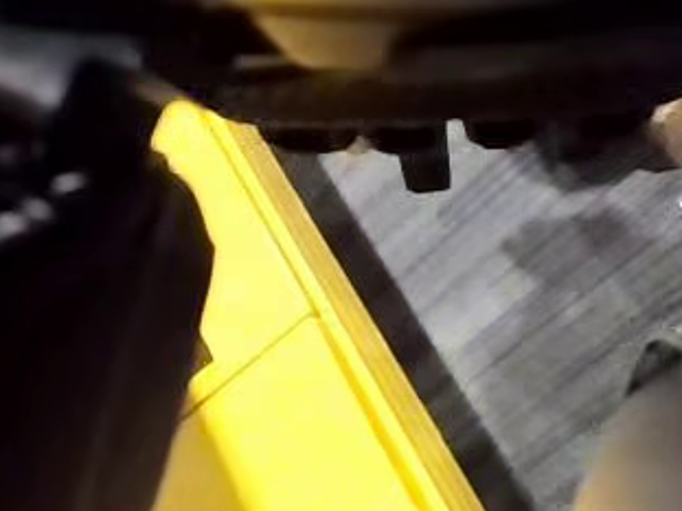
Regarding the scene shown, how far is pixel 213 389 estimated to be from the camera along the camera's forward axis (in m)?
0.570

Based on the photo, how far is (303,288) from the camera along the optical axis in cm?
53.3

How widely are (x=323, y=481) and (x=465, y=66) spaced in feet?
1.625

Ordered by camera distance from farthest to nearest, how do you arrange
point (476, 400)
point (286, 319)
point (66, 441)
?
point (476, 400)
point (286, 319)
point (66, 441)

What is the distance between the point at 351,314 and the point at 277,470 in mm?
138

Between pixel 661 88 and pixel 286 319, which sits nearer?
pixel 661 88

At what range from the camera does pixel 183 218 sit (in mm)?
63

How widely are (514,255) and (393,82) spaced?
637mm

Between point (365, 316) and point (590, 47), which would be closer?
point (590, 47)

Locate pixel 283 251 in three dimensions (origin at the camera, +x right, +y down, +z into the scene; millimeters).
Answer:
(-45, -3, 545)

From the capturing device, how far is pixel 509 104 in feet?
0.219

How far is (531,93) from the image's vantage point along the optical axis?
0.064 metres

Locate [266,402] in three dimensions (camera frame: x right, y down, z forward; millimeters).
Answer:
(-59, 120, 544)

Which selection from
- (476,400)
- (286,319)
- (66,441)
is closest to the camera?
(66,441)

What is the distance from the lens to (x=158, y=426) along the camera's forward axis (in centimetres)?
6.4

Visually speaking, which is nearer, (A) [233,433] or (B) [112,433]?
(B) [112,433]

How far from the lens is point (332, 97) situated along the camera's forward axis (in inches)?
2.62

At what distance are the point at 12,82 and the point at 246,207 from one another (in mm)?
515

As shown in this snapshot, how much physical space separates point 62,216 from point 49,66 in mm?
12

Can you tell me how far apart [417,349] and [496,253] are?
5.46 inches

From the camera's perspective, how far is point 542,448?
25.79 inches

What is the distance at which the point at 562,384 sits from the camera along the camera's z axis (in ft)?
2.123

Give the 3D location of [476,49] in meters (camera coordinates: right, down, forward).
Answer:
(0.012, -0.019, 0.060)
